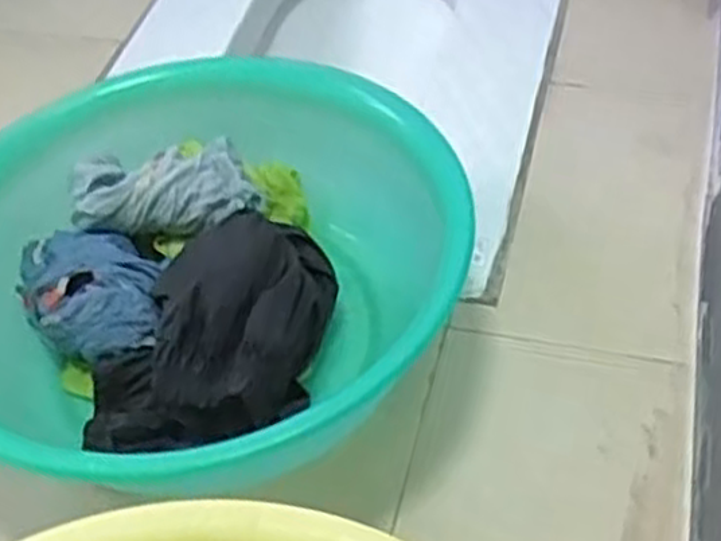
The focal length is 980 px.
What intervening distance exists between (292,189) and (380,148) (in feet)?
0.29

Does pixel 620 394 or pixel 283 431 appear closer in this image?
pixel 283 431

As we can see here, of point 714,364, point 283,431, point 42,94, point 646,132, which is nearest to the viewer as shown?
point 283,431

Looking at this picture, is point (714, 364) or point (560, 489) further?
point (714, 364)

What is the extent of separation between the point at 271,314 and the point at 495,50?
44.8 centimetres

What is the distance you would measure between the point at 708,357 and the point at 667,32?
1.512 feet

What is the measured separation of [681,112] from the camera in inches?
33.57

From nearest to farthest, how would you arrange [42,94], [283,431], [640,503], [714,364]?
[283,431] → [640,503] → [714,364] → [42,94]

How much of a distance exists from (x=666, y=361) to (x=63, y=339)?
0.42 metres

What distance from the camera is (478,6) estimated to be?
103.2 centimetres

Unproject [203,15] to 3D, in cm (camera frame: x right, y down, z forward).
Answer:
(-16.3, -26.6, 101.8)

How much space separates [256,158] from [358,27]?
270 mm

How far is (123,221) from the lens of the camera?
739 millimetres

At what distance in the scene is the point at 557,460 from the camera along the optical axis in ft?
2.11

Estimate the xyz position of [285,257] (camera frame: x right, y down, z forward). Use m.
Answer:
(-0.051, -0.009, 0.664)

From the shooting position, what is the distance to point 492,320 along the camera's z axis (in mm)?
717

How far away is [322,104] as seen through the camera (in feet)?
2.43

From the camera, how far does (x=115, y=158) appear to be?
0.77 m

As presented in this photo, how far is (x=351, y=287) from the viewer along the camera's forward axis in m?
0.76

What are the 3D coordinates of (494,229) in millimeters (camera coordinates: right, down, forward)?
(107, -33, 788)

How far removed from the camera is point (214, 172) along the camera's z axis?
71.4 cm

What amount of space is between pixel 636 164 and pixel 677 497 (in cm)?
32.5
